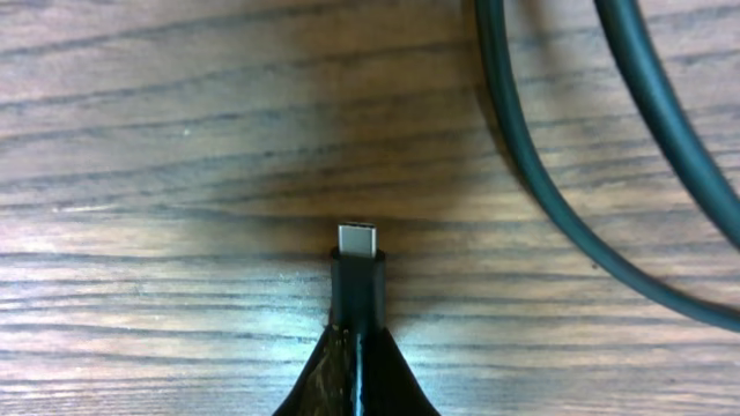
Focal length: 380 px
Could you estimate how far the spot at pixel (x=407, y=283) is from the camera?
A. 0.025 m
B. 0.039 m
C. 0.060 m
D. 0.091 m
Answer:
D. 0.091 m
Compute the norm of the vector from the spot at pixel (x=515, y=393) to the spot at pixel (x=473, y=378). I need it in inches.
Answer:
0.6 in
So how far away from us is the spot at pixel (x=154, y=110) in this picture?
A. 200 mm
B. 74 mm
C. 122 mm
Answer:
B. 74 mm
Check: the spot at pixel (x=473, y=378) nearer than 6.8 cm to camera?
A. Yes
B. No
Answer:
B. No
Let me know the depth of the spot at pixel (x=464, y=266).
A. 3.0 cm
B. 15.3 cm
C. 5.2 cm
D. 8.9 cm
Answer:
D. 8.9 cm
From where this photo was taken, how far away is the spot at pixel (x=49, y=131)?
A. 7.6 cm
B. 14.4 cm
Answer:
A. 7.6 cm
